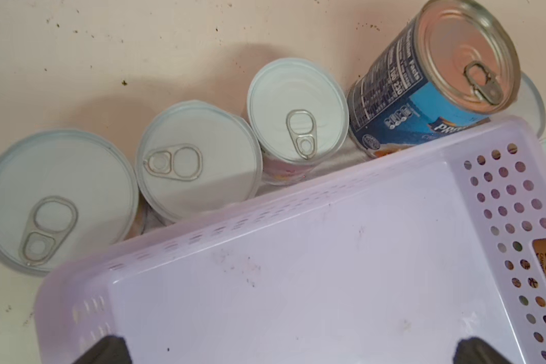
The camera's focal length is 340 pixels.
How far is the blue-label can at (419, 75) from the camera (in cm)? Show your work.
Physical size ≈ 8.1 cm
Opposite edges: (387, 46), (476, 126)
Size in the image = √((476 - 387)² + (126 - 46)²) = 120 px
Distance from the camera = focal length × physical size / size in the image = 340 × 8.1 / 120 = 22.9 cm
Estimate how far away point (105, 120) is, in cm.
25.7
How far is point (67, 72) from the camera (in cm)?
25.8
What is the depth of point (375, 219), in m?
0.301
